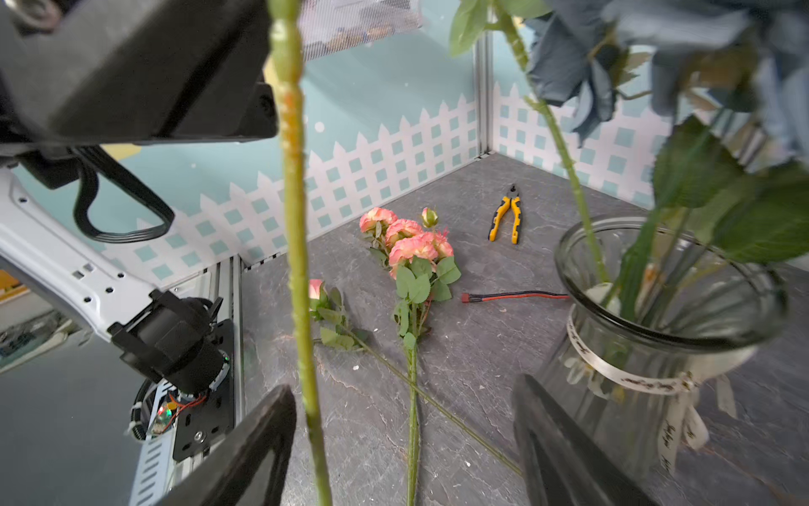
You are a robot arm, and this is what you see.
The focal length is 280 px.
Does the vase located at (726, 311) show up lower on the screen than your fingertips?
No.
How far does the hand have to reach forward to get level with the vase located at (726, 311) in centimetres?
5.4 centimetres.
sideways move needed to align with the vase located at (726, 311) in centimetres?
Right 16.7 centimetres.
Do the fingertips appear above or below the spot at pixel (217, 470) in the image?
Above.
